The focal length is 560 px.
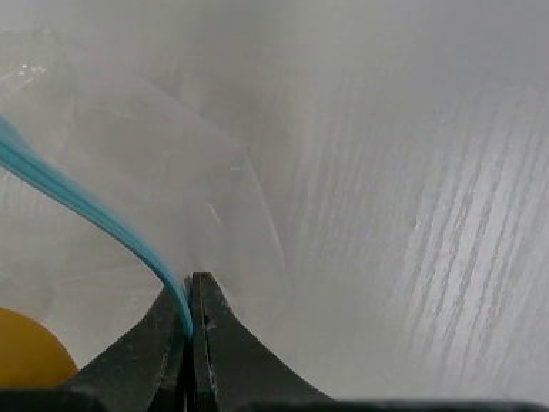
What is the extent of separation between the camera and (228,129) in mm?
197

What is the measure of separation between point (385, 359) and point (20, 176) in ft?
0.502

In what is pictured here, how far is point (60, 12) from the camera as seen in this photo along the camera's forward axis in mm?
197

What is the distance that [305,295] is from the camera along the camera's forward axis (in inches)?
7.96

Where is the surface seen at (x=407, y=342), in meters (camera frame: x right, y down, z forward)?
(0.045, 0.048, 0.201)

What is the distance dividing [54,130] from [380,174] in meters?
0.120

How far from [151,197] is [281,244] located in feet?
0.165

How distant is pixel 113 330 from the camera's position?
21.2 centimetres

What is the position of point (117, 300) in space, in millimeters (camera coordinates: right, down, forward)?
(-61, 36, 210)

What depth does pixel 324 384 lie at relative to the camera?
0.206m

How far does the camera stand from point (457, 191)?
19.2 centimetres

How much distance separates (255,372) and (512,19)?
149mm

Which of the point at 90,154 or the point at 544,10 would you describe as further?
the point at 90,154

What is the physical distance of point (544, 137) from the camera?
0.187 metres

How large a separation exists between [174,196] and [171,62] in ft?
0.157

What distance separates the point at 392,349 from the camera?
0.661ft

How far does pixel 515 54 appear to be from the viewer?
0.184 meters

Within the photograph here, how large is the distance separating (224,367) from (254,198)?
11.6cm

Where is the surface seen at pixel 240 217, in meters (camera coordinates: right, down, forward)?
(-0.013, 0.004, 0.200)
